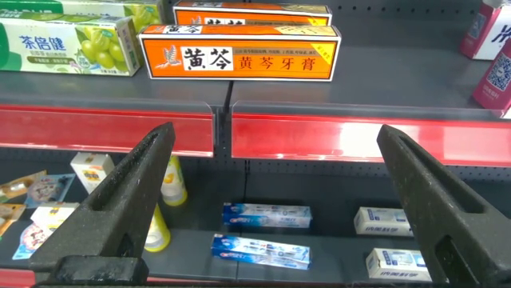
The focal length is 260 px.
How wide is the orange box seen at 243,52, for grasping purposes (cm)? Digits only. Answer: 5
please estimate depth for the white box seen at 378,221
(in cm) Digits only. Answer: 58
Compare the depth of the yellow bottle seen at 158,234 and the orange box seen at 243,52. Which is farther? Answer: yellow bottle
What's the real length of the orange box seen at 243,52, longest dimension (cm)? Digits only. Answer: 19
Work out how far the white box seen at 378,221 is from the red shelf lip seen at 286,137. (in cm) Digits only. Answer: 45
